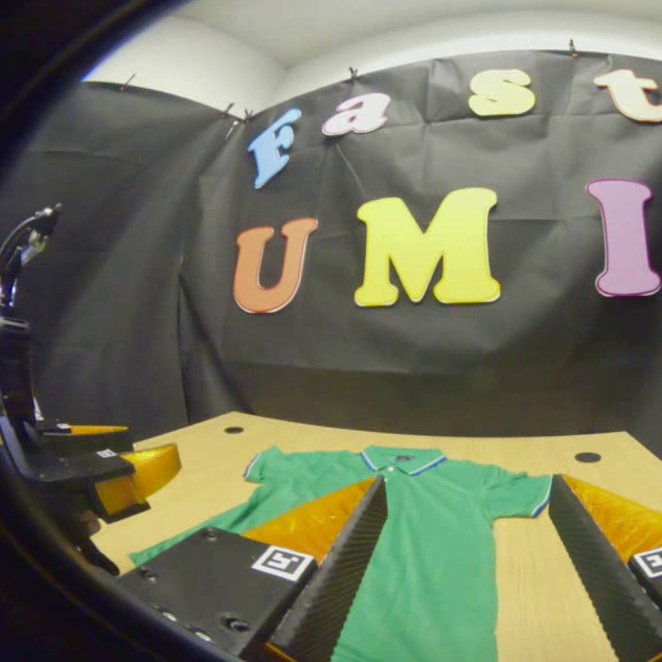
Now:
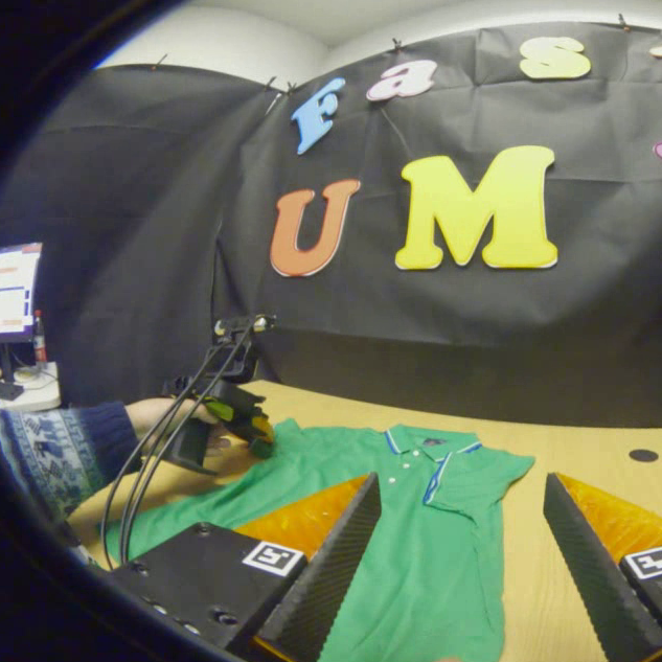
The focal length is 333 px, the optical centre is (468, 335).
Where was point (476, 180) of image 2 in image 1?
[426, 222]
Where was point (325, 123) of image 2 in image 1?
[281, 158]
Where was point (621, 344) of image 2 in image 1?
[559, 364]
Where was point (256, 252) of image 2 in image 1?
[220, 288]
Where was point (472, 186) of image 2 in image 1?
[422, 228]
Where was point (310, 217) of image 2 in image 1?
[270, 254]
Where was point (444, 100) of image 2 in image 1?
[397, 139]
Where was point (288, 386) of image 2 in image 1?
[261, 416]
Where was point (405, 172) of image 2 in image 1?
[360, 212]
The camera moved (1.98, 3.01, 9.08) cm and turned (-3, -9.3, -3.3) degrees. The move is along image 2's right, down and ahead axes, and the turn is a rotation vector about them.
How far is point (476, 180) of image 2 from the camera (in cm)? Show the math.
Same point in image 1: (426, 222)
Lens distortion: too large to triangulate
Depth by eye ≈ 66.1 cm
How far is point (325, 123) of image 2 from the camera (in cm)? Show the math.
Same point in image 1: (281, 158)
Lens distortion: too large to triangulate
Depth by eye ≈ 82.0 cm
